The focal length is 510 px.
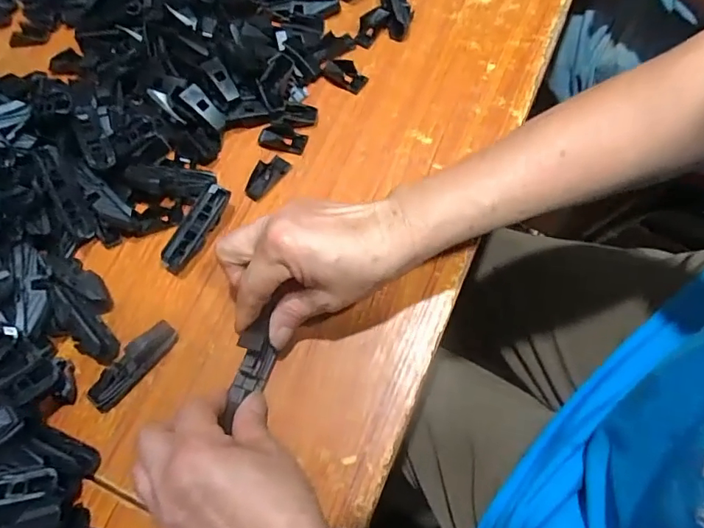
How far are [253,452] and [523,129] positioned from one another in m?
0.256

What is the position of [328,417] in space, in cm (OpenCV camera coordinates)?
(-1.7, 10.6, 35.0)

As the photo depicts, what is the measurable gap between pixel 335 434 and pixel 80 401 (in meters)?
0.192

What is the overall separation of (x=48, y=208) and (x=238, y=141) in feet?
0.519

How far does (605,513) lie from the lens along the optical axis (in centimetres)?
35.0

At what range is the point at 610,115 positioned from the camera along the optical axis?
0.980 feet

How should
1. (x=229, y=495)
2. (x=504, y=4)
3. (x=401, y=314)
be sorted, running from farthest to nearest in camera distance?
1. (x=504, y=4)
2. (x=401, y=314)
3. (x=229, y=495)

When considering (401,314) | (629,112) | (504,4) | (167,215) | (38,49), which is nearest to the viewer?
(629,112)

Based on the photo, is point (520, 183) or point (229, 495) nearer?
point (229, 495)

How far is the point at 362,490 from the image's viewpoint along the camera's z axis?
0.328 m

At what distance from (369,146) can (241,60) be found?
0.430 feet

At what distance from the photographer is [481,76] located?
0.438m

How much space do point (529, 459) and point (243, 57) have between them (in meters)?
0.406

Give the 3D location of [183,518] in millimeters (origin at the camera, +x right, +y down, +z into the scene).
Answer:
(-88, 133, 264)

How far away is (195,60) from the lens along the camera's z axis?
1.424 feet

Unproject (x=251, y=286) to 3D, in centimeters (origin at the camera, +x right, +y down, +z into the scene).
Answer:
(-6.4, 1.5, 32.3)

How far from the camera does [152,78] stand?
44.9cm

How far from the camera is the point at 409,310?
1.209ft

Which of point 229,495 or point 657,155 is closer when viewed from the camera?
point 229,495

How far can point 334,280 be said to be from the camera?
1.013 feet

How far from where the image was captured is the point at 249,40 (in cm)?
45.0

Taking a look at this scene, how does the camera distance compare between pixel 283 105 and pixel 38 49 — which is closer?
pixel 283 105

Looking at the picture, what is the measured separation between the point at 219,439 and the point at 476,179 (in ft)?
0.701
